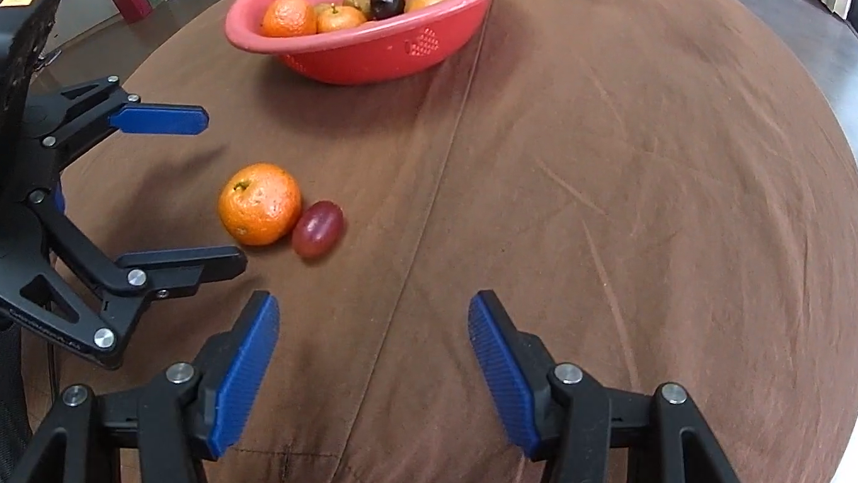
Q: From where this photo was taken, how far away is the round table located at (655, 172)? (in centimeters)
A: Approximately 14.2 centimeters.
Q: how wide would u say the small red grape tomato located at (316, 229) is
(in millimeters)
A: 19 millimeters wide.
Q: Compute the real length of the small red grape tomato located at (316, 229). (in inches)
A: Best guess, 1.1 inches.
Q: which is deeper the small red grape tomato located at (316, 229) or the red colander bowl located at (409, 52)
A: My answer is the red colander bowl.
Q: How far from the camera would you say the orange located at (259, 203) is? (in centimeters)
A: 16.0 centimeters from the camera.
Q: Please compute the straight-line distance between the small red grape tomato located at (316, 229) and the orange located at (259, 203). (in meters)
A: Best guess: 0.027 meters.
